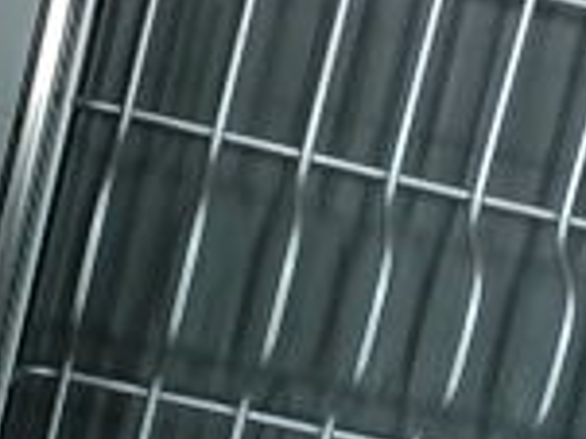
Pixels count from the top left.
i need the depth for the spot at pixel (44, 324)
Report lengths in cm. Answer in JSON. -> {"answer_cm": 41.1}
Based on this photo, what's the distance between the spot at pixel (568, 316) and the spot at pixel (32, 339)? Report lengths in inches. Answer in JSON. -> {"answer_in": 7.1}
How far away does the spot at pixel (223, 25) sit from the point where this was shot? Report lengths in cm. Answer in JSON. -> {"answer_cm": 41.7}
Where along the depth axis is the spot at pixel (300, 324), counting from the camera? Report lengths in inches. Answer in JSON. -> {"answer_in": 16.7}
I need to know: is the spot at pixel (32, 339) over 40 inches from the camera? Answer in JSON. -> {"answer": false}
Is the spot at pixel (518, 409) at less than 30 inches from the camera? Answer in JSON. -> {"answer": true}
